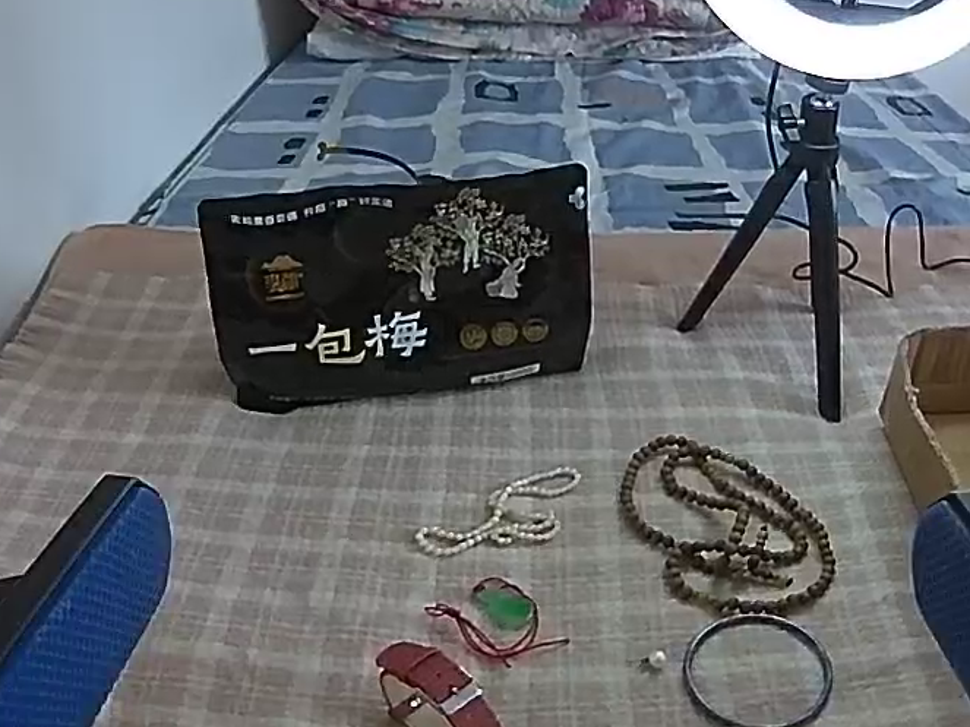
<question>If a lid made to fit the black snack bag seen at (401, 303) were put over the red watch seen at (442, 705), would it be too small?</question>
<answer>no</answer>
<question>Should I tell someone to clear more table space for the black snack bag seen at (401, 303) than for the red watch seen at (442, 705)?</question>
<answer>yes</answer>
